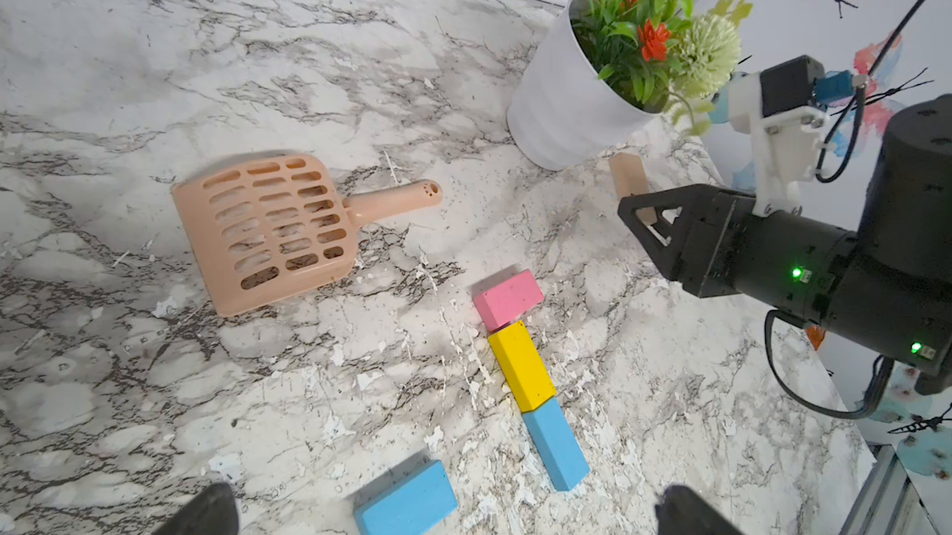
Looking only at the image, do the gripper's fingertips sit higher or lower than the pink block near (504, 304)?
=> The gripper's fingertips are lower in the image.
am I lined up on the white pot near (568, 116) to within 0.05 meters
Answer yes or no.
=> no
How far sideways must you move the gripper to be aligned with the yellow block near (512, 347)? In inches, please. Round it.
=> With respect to the gripper tips, the lateral displacement of the yellow block near (512, 347) is 2 inches right.
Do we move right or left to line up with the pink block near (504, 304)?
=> Relative to the gripper, the pink block near (504, 304) is on the right.
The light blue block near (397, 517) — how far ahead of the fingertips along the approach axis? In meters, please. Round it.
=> The gripper's remaining advance to be level with the light blue block near (397, 517) is 0.10 meters.
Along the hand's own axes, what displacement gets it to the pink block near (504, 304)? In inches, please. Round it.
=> Using the gripper's own axes, the move from the fingertips to the pink block near (504, 304) is 2 inches right, 4 inches down and 9 inches forward.
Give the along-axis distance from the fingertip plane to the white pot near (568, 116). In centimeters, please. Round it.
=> The white pot near (568, 116) lies ahead of the gripper tips, along the gripper axis, by 34 centimeters.
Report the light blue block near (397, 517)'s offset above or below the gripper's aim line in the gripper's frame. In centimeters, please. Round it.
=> In the gripper's own frame, the vertical correction needed to align with the light blue block near (397, 517) is 15 centimeters down.
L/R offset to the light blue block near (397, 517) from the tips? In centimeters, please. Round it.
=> The horizontal offset in the image from the tool tip to the light blue block near (397, 517) is 3 centimeters left.
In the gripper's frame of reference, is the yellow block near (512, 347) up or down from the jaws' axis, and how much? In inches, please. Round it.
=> The up/down offset of the yellow block near (512, 347) from the tool axis, in the end effector's frame, is 5 inches down.
